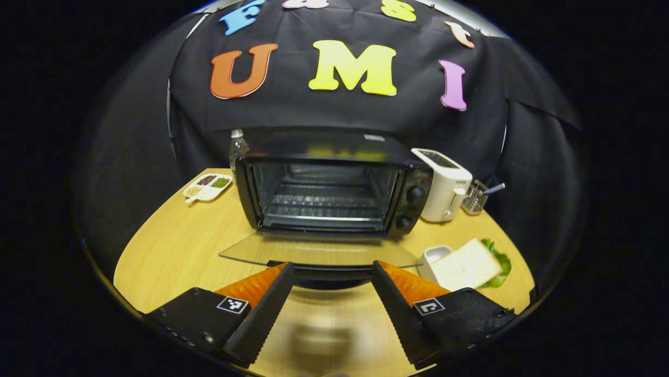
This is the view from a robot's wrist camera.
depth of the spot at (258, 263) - 10 inches
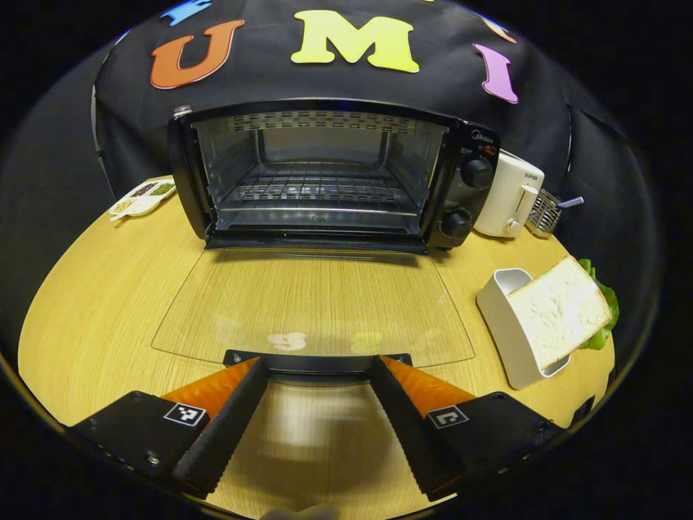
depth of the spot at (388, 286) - 9 inches
